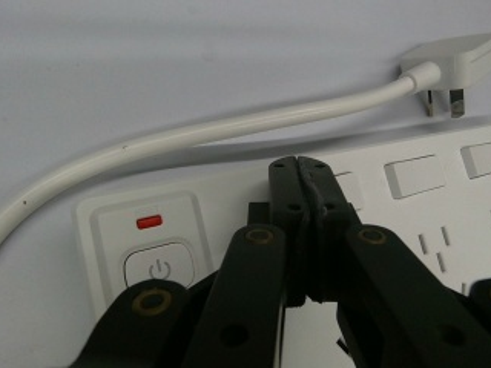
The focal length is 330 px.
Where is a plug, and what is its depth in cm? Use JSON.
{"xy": [464, 55], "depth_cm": 14.3}
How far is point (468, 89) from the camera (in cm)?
19.2
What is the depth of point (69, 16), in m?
0.122
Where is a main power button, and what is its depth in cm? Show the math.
Location: (163, 262)
Edge pixels: (125, 264), (192, 264)
Size in pixels = 192 - 125 = 67 px
Actual size ~ 1.8 cm
Depth = focal length * actual size / size in pixels = 330 * 1.8 / 67 = 8.9 cm
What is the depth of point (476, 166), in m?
0.147
